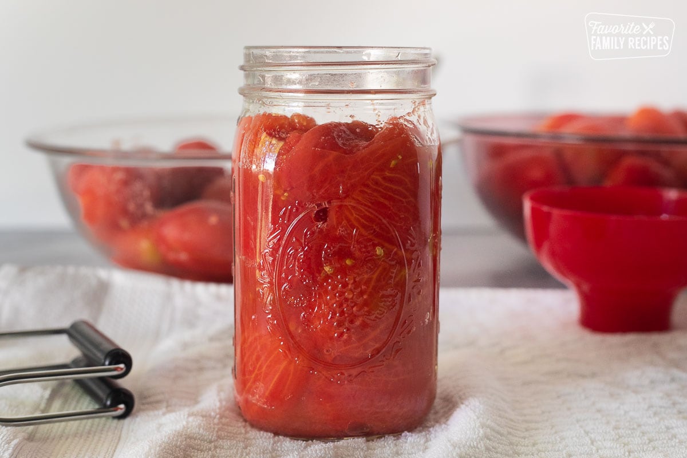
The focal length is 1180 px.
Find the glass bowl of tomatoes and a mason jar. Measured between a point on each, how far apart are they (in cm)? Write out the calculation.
Glass bowl of tomatoes: at (150, 192), depth ≈ 74.3 cm
Mason jar: at (337, 241), depth ≈ 50.8 cm
Difference in the image plane ≈ 12.3 cm
Depth difference = 74.3 - 50.8 = 23.5 cm
Total distance = √(difference in the image plane² + depth difference²) = √(12.3² + 23.5²) = 26.5 cm
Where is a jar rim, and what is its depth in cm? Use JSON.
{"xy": [334, 57], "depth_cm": 50.9}
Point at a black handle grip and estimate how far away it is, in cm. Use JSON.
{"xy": [98, 347], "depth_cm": 56.0}
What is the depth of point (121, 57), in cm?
93.2
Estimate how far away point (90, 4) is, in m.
0.920
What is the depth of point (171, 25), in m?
0.924
